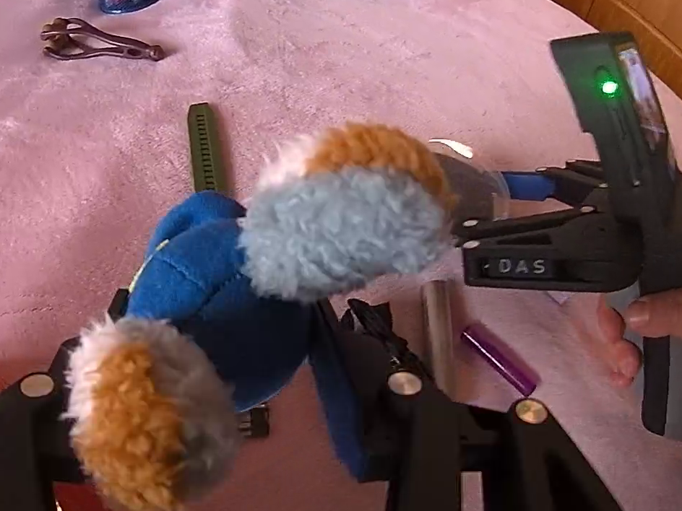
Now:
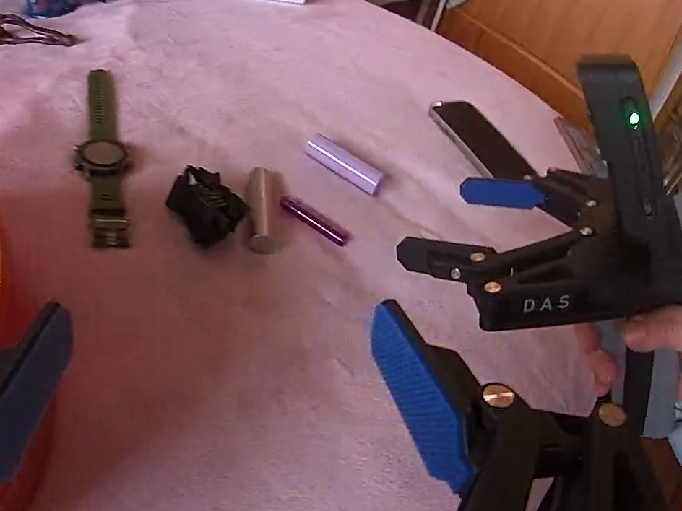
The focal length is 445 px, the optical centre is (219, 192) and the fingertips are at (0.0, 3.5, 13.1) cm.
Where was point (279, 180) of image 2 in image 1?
[458, 297]
